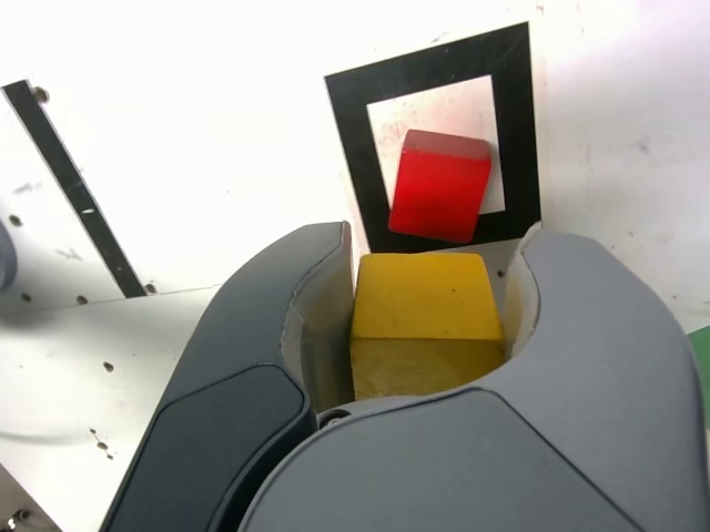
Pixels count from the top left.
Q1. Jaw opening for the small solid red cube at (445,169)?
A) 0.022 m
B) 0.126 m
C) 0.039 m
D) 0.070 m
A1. C

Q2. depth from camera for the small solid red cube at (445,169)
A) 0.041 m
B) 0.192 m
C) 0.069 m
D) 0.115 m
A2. B

